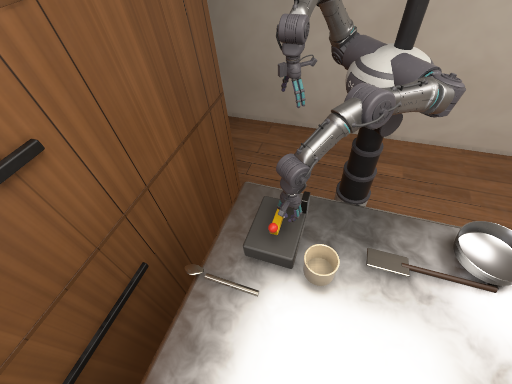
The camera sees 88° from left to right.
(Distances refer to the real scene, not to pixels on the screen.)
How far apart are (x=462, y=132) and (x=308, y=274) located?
7.106 feet

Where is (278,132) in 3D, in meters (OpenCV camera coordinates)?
(0.216, -0.571, 2.528)

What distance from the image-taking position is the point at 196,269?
75.5cm

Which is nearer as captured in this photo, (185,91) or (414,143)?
(185,91)

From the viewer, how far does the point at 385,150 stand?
2253 millimetres

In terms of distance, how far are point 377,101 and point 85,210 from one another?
0.843 metres

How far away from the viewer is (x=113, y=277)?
0.967 meters

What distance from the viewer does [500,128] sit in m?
1.977

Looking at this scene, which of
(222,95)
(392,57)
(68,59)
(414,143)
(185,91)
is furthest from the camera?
(414,143)

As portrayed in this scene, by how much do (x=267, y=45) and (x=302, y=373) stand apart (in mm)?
2185

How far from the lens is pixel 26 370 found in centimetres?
72.6

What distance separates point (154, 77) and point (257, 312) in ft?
2.817

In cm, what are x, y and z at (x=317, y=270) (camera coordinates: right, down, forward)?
(17.2, 22.0, 73.8)

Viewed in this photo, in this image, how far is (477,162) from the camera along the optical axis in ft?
6.835

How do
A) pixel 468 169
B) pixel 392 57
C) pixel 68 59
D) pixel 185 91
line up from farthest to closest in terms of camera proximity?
pixel 468 169 > pixel 185 91 > pixel 392 57 > pixel 68 59

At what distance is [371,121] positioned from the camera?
0.558 meters

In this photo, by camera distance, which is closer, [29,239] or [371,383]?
[371,383]

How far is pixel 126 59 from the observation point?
0.822 m

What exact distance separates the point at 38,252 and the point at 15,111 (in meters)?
0.355

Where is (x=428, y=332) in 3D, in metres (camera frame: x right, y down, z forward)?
(0.409, 0.333, 0.625)

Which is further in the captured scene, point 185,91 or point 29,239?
point 185,91

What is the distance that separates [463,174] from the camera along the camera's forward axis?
201.5cm

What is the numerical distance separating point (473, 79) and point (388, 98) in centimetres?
183.8
